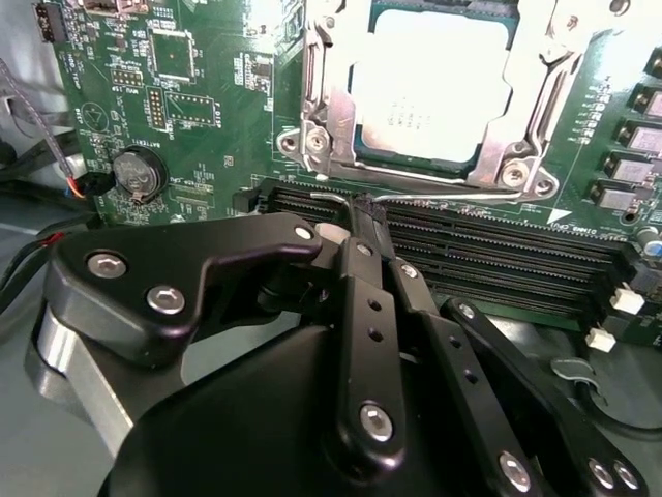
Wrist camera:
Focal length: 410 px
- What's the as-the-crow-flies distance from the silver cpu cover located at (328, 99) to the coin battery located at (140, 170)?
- 8.8 centimetres
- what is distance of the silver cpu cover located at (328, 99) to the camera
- 13.8 centimetres
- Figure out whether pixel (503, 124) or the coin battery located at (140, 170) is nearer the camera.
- pixel (503, 124)
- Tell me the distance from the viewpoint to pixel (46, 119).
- 19.2 centimetres
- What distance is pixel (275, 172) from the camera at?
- 16.4 centimetres
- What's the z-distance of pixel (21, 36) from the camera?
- 17.1 centimetres
